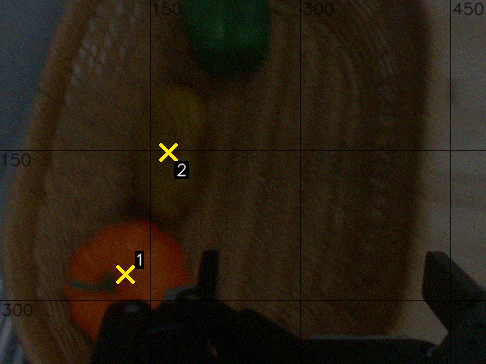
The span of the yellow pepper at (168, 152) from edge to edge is 2.0 inches.
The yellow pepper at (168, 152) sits 11.9 inches from the camera.
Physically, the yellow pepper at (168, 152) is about 3.7 inches in length.
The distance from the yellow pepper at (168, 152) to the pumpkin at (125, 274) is 3.3 inches.
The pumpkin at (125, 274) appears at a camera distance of 11.7 inches.
